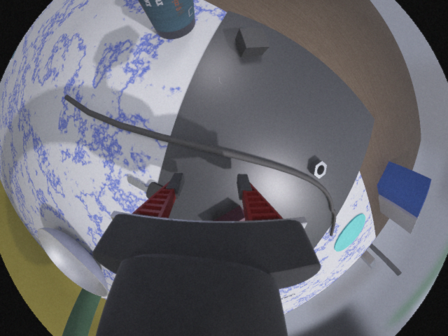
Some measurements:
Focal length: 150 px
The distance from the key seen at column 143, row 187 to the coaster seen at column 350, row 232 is 0.389 m.
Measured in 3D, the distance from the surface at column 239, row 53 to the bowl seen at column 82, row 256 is 0.354 m.
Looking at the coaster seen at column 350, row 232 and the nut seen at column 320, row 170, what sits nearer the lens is the nut.
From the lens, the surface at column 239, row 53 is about 0.115 m away.
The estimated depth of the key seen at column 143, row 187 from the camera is 0.143 m.
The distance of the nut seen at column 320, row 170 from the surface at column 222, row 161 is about 0.122 m.
